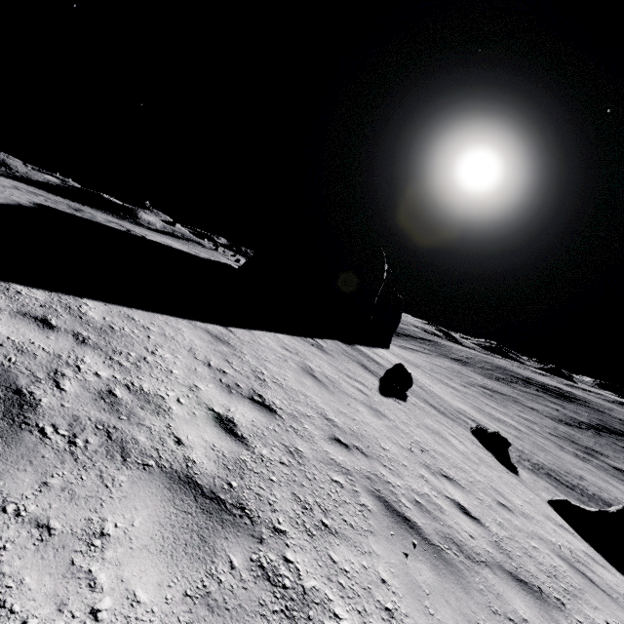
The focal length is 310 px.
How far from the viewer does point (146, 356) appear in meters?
4.03

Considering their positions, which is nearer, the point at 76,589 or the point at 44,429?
the point at 76,589

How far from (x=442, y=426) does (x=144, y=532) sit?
10.8 meters

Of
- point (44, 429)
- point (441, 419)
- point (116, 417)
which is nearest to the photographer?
point (44, 429)

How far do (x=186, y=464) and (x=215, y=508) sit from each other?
47 centimetres

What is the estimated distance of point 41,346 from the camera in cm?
305

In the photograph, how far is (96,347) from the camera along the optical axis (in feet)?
11.7

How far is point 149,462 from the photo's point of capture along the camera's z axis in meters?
2.47

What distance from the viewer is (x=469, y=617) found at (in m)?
2.84

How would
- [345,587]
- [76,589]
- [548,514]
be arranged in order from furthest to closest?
[548,514]
[345,587]
[76,589]

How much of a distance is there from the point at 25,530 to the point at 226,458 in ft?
5.26

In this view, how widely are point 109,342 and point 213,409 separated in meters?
1.52

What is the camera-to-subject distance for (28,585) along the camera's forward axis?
1.43m

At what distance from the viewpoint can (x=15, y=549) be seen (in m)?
1.52

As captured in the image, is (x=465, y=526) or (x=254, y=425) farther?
(x=465, y=526)

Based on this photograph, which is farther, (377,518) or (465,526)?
(465,526)

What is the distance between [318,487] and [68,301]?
4013mm

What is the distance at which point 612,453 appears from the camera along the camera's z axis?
3034 centimetres

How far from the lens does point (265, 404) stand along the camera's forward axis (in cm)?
471

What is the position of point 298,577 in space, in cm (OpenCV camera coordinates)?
(-10, 193, 226)

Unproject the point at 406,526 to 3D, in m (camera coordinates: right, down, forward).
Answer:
(1.11, 2.53, 3.69)

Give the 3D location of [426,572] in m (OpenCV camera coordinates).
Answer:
(1.14, 2.59, 3.10)

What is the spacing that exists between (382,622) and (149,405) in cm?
268
